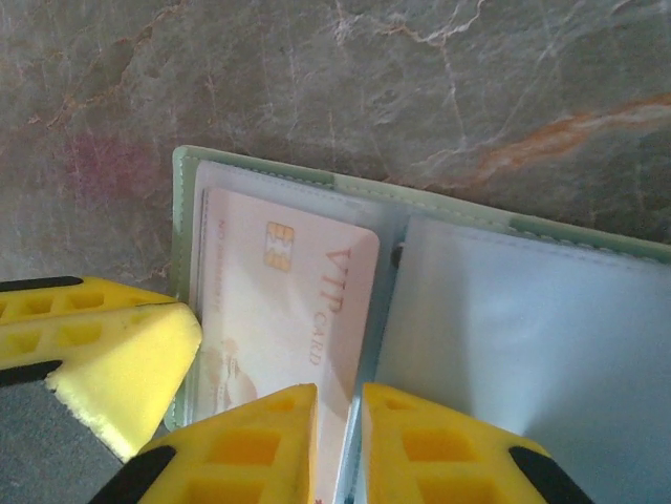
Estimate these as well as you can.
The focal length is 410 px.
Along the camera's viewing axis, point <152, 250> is 6.2 inches out.
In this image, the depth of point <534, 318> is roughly 2.7 inches.
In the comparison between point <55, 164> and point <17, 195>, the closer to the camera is point <55, 164>.
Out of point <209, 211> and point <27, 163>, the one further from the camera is point <27, 163>.
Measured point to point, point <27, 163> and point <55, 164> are 1.4 inches apart.
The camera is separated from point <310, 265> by 3.7 inches.
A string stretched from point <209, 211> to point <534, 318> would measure 3.5 inches.
